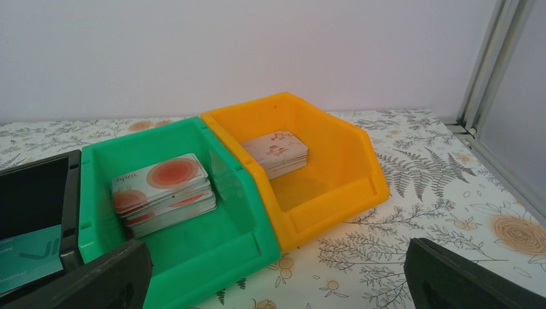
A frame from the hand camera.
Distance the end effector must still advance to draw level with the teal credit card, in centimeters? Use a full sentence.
The forward distance from the fingertips along the approach axis to the teal credit card is 10.6 cm.

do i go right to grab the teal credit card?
No

